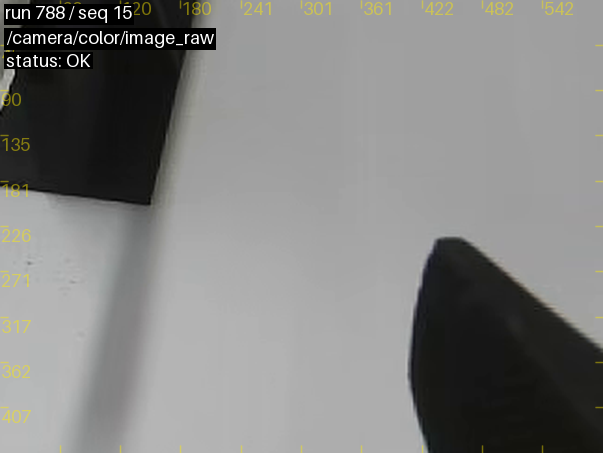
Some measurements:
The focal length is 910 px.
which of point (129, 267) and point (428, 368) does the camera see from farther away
point (129, 267)
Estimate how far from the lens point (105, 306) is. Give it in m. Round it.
0.36
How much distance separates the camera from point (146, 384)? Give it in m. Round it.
0.35
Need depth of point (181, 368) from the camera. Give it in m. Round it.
0.35
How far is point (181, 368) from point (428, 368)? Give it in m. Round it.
0.24
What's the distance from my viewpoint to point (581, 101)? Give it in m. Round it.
0.44
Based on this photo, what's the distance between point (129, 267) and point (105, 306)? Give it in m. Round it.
0.02
